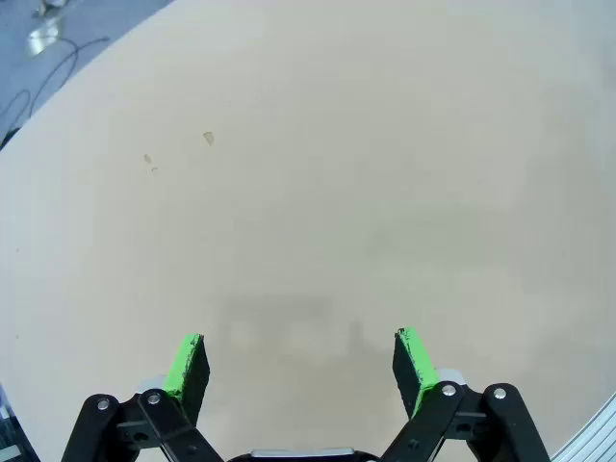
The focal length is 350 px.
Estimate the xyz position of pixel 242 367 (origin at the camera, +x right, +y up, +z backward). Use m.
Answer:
(-0.048, -0.095, -0.240)

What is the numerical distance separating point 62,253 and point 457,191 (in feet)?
1.148

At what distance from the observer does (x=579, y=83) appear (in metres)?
0.249

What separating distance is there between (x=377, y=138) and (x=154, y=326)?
0.229 m

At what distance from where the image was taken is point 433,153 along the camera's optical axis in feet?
0.829

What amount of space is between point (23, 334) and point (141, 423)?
1.027 feet

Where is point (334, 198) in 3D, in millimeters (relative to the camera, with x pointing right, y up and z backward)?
(20, 27, -254)

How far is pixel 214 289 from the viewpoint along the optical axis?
252mm

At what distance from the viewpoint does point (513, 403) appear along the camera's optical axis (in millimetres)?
82

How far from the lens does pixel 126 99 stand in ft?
0.952

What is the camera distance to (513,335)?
0.224 m

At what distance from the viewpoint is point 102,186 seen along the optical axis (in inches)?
10.96

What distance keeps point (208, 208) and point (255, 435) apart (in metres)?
0.178

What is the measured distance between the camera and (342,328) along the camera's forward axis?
0.782ft

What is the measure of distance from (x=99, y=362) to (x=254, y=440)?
150 mm

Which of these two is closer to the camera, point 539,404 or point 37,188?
point 539,404

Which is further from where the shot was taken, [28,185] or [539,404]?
[28,185]

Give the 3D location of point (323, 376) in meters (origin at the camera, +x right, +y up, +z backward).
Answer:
(0.012, -0.100, -0.234)

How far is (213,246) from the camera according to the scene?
258mm

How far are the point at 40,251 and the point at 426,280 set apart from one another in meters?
0.353
